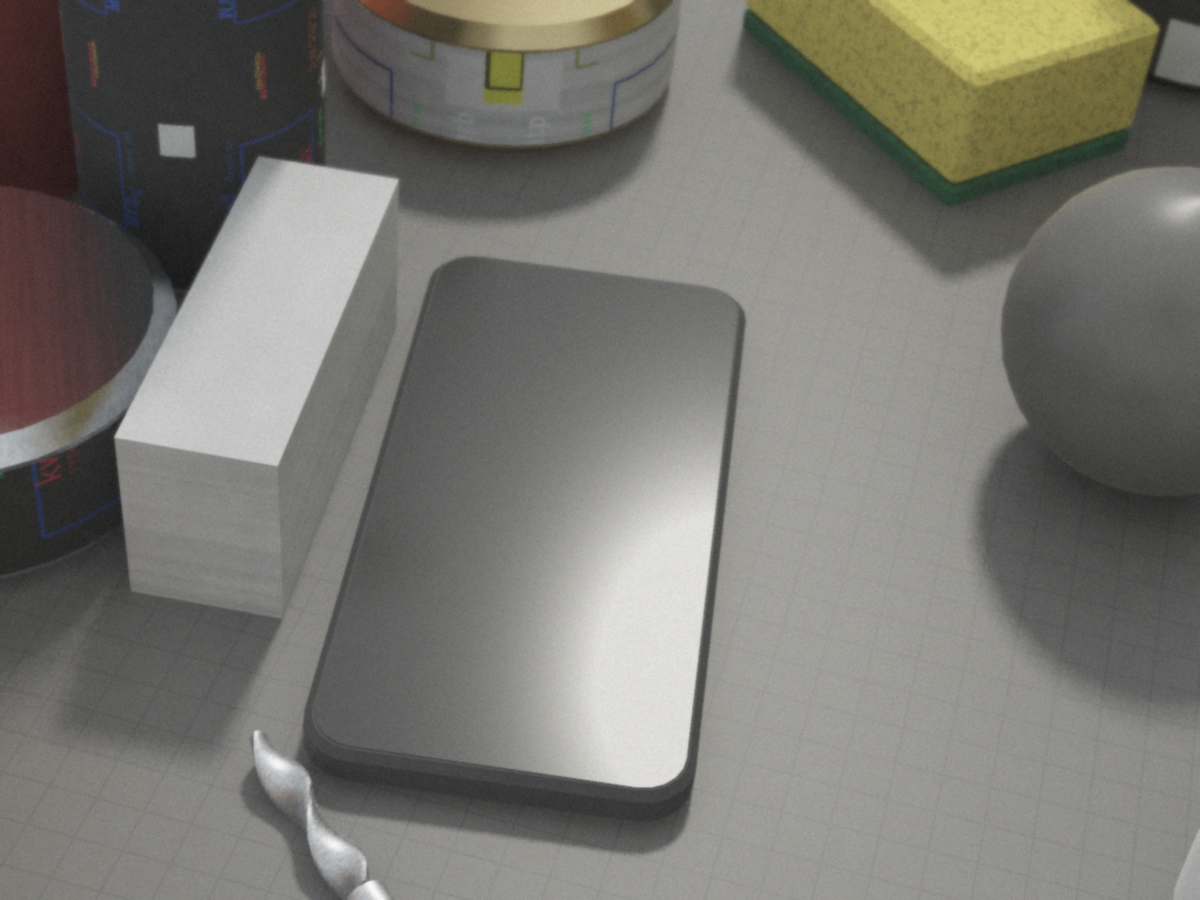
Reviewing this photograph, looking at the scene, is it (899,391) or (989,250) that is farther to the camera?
(989,250)

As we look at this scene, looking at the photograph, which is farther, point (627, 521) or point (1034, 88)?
point (1034, 88)

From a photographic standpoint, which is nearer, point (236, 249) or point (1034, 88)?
point (236, 249)

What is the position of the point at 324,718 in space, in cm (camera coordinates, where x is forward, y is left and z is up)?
(37.0, 4.7, -4.6)

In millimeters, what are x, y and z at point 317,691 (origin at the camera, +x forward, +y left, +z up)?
(374, 49, -42)

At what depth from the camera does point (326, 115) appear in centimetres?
51.7

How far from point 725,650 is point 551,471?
0.051m

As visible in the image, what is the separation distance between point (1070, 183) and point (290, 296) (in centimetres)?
21.0

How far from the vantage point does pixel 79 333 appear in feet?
1.306

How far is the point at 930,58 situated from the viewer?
0.494 metres

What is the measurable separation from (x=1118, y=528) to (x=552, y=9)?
0.175 metres

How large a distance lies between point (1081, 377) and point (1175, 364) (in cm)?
1.8

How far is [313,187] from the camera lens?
430mm

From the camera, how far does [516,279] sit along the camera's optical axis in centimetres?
46.2

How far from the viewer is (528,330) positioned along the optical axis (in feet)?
1.477

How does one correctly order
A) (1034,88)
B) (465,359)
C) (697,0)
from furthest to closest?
1. (697,0)
2. (1034,88)
3. (465,359)

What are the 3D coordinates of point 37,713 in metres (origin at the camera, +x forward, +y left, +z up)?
(0.376, 0.099, -0.046)

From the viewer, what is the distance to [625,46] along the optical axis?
49.9 centimetres

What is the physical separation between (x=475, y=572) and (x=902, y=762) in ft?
0.279

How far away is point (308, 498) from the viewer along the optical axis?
1.314ft

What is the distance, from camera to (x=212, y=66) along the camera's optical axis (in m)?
0.420

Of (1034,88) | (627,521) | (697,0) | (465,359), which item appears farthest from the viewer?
(697,0)

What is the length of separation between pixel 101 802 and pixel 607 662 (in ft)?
0.298
